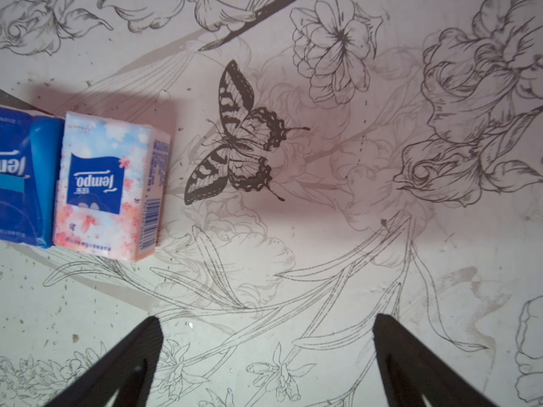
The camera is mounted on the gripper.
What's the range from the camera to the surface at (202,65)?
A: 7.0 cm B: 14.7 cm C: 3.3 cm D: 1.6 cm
B
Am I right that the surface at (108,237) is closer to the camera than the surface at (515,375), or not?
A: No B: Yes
B
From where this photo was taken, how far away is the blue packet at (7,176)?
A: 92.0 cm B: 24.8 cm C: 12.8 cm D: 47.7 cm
C
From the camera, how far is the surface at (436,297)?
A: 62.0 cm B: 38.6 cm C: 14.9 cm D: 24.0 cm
C
